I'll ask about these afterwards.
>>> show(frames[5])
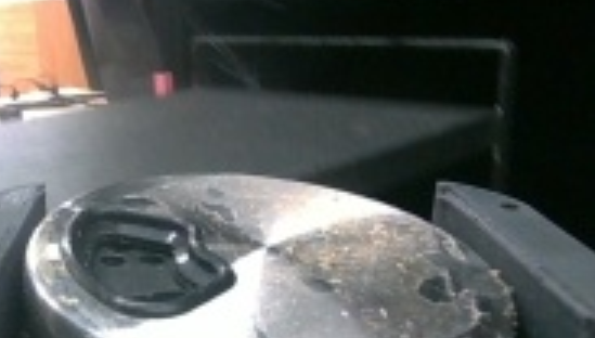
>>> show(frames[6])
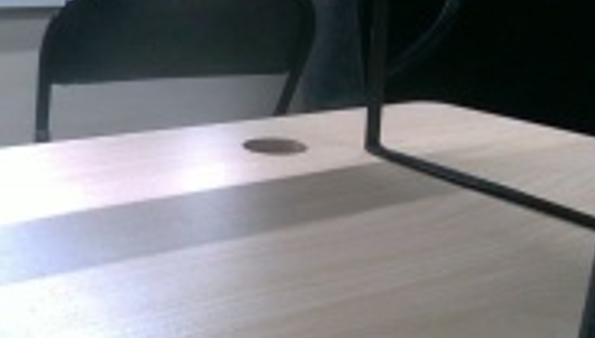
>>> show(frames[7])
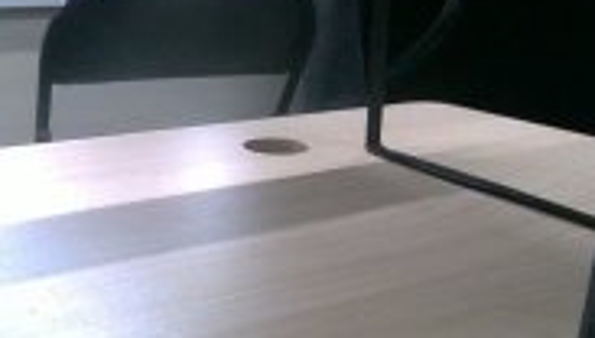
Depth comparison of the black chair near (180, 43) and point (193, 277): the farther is the black chair near (180, 43).
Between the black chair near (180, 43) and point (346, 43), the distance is 62 centimetres.
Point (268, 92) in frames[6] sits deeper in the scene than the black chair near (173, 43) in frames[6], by 86 centimetres.
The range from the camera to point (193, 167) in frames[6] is 52 centimetres.
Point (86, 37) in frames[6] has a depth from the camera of 98 centimetres.
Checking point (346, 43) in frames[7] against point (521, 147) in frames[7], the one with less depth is point (521, 147) in frames[7].
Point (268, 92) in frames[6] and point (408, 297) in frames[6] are 162 centimetres apart.
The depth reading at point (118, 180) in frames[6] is 48 centimetres.
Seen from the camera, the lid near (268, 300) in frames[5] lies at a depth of 8 centimetres.
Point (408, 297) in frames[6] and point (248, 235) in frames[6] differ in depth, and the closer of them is point (408, 297) in frames[6].
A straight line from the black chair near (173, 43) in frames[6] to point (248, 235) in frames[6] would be 73 centimetres long.
